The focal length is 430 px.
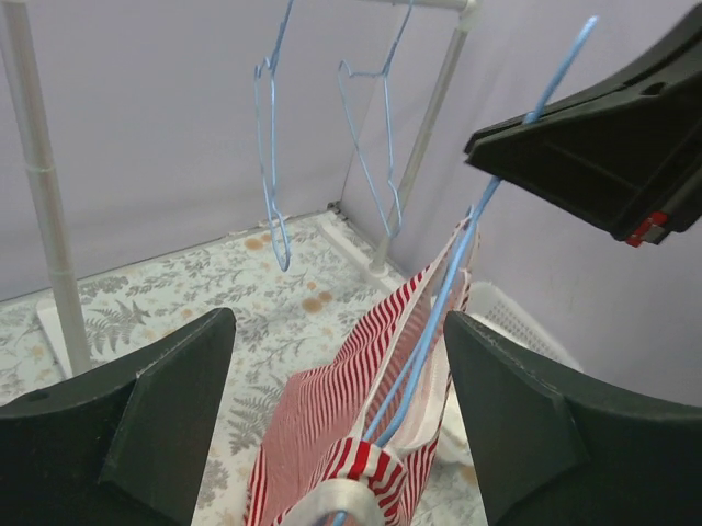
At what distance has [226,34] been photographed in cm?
67.8

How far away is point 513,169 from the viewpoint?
0.715 feet

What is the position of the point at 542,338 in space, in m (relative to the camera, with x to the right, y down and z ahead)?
(0.378, 0.134, 0.808)

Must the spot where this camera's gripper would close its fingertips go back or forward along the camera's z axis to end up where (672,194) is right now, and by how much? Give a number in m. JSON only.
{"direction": "forward", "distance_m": 0.046}

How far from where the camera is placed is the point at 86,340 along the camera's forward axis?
0.533 m

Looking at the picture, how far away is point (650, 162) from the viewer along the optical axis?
19.9 centimetres

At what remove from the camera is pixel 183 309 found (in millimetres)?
769

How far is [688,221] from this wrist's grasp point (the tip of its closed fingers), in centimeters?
17.4

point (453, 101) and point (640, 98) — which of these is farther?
point (453, 101)

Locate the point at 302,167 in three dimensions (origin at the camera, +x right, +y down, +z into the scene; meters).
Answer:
(-0.092, -0.230, 0.990)

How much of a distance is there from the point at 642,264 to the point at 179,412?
770mm

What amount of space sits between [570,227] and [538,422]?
75.6cm

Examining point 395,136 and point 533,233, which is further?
point 395,136

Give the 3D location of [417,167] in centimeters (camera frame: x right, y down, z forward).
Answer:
(13.3, -17.7, 76.3)

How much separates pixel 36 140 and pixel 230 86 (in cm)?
44.7

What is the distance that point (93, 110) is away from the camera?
2.032 feet

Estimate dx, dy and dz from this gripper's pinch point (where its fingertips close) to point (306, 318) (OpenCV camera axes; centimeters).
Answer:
(-6.7, 8.0, 67.7)

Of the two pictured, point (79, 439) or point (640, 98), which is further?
point (640, 98)

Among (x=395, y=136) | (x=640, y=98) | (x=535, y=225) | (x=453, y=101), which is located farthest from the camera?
(x=395, y=136)

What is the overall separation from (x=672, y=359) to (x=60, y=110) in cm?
99.3

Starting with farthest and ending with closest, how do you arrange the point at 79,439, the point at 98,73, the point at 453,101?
the point at 453,101 → the point at 98,73 → the point at 79,439

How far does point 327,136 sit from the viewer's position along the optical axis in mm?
979

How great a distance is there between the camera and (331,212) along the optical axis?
112.0 cm

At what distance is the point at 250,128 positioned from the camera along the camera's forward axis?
0.827 m

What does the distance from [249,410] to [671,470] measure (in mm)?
667

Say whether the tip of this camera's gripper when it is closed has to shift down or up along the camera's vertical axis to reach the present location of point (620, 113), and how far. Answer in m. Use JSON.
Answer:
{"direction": "up", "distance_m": 0.088}
